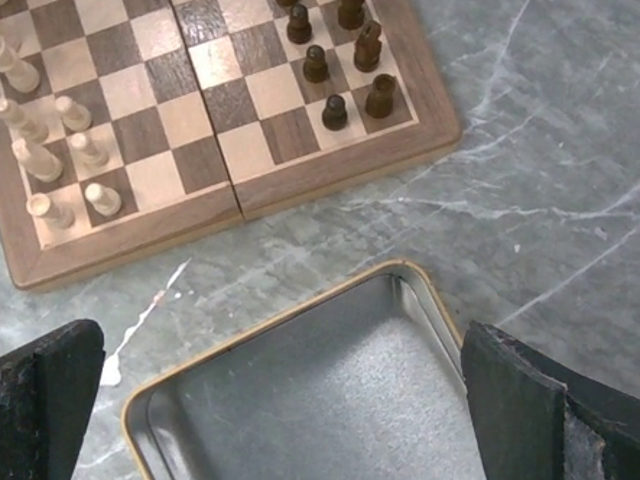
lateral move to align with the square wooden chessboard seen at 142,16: left: 9.9 cm
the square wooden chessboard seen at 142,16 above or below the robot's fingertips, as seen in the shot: above
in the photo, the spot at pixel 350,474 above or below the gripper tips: below
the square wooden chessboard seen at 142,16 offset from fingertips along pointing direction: 29.2 cm
